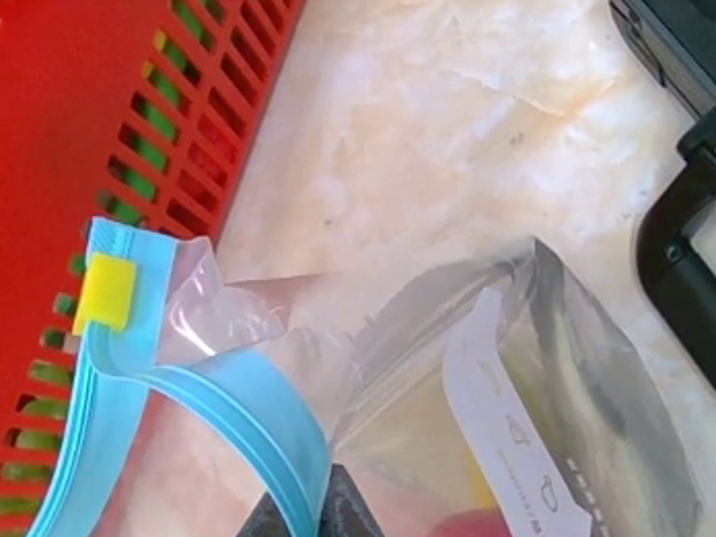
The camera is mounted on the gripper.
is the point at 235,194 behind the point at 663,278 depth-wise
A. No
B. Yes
B.
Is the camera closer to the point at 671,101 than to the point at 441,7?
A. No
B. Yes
B.
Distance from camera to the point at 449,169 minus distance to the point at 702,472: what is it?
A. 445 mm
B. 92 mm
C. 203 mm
B.
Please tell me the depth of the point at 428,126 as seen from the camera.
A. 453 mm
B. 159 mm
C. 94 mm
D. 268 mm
A.
